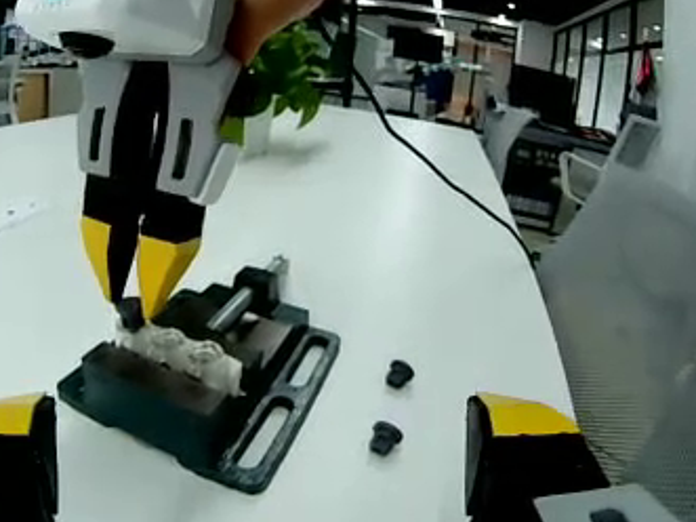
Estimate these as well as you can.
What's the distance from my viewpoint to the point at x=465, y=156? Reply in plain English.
About 117.0 cm.
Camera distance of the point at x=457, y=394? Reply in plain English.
29.7 cm.
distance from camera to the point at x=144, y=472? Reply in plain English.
The depth is 19.0 cm.
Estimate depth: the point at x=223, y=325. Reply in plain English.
Roughly 26.6 cm.
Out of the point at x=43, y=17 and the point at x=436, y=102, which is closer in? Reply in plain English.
The point at x=43, y=17 is the nearer one.
